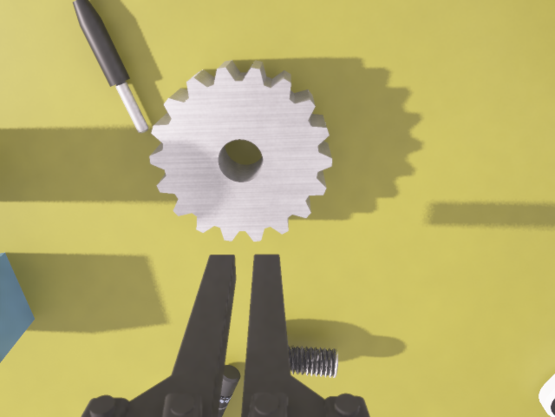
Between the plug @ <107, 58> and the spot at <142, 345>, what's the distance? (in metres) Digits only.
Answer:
0.123
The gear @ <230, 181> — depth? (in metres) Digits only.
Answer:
0.160
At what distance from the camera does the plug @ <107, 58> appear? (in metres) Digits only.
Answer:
0.155
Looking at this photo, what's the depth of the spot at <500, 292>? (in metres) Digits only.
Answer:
0.197
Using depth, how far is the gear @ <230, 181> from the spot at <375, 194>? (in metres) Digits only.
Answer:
0.057
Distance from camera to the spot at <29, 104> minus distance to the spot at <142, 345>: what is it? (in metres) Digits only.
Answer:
-0.042
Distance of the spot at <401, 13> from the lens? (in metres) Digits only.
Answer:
0.155
